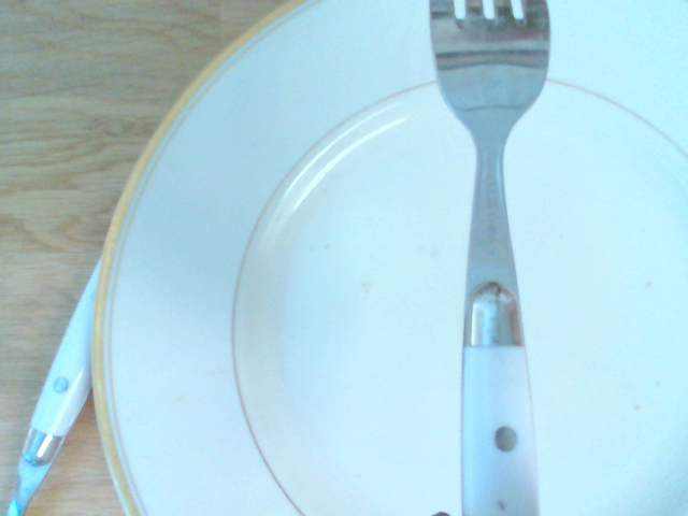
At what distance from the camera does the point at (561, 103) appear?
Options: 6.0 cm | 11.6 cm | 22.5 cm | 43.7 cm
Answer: 22.5 cm
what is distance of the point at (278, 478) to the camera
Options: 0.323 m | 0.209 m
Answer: 0.209 m
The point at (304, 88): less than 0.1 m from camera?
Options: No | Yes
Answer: No
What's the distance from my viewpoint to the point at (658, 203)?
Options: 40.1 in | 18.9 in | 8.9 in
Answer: 8.9 in
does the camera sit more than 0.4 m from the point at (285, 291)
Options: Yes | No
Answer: No
